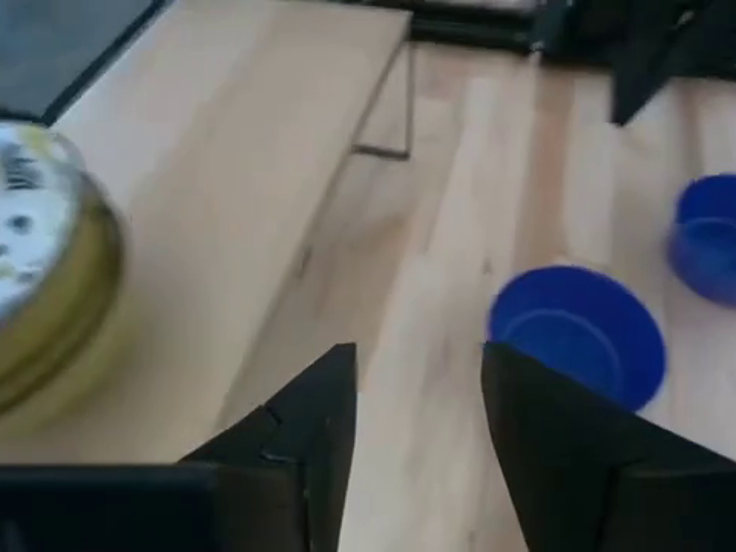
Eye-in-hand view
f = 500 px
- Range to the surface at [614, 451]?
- Maybe 61 mm.
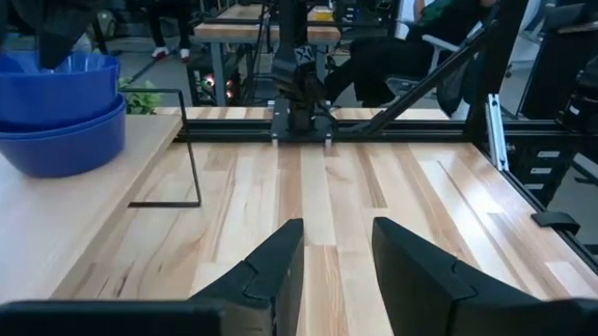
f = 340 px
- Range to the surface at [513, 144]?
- Maybe 696 mm.
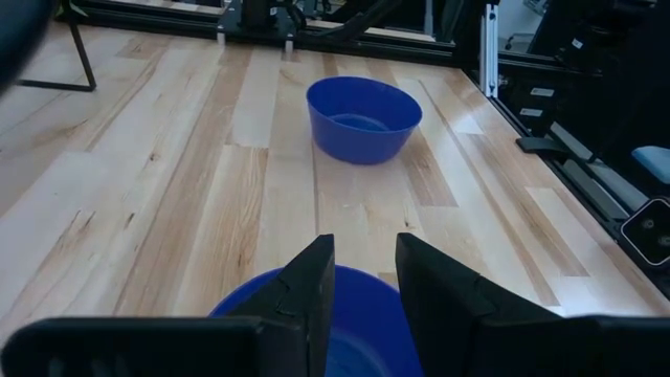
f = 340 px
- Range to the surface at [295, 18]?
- Maybe 566 mm.
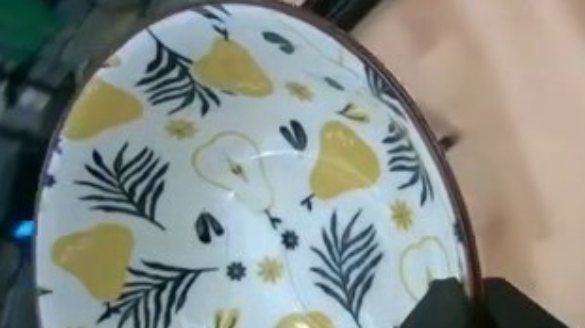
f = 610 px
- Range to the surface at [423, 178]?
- Maybe 122 mm.
